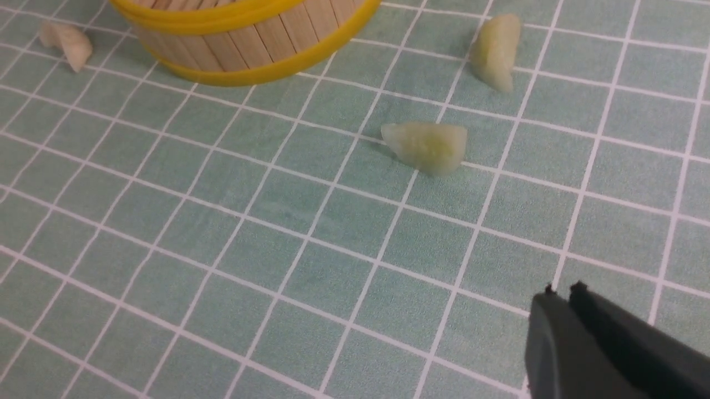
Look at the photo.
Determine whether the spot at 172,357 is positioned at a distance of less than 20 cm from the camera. No.
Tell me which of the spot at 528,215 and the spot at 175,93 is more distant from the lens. The spot at 175,93.
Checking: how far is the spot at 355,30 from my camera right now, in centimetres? 38.3 cm.
